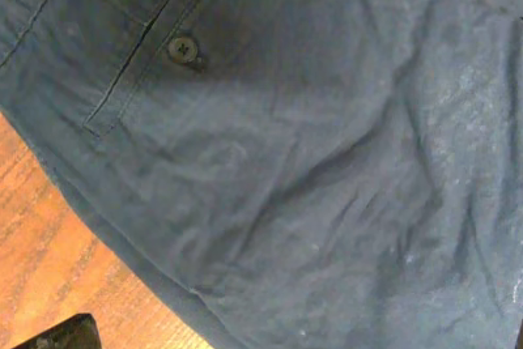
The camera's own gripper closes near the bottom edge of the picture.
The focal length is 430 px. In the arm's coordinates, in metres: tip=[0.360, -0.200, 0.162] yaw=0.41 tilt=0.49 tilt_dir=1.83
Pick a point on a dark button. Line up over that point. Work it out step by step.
Dark button: at (182, 45)
Where the gripper would land: (284, 266)
Error right in the image ≈ -0.058 m
Error up in the image ≈ 0.123 m
Image right, in the arm's axes = (cos(yaw), sin(yaw)) = (cos(0.41), sin(0.41)) = (0.917, 0.399)
Image up, in the arm's axes = (-sin(yaw), cos(yaw)) = (-0.399, 0.917)
Move = error right · image right + error up · image up = -0.058 · (0.917, 0.399) + 0.123 · (-0.399, 0.917) = (-0.102, 0.090) m
Target = tip + move = (0.360, -0.200) + (-0.102, 0.090) = (0.258, -0.110) m
Distance to move = √((-0.102)² + 0.090²) = 0.136 m
Lined up already (within 0.02 m)? 0.136 ≥ 0.02, so no
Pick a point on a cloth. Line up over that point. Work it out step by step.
Cloth: at (377, 165)
Where the gripper would land: (284, 266)
Error right in the image ≈ 0.054 m
Error up in the image ≈ 0.058 m
Image right, in the arm's axes = (cos(yaw), sin(yaw)) = (cos(0.41), sin(0.41)) = (0.917, 0.399)
Image up, in the arm's axes = (-sin(yaw), cos(yaw)) = (-0.399, 0.917)
Move = error right · image right + error up · image up = 0.054 · (0.917, 0.399) + 0.058 · (-0.399, 0.917) = (0.026, 0.075) m
Target = tip + move = (0.360, -0.200) + (0.026, 0.075) = (0.386, -0.125) m
Distance to move = √(0.026² + 0.075²) = 0.079 m
Lined up already (within 0.02 m)? 0.079 ≥ 0.02, so no
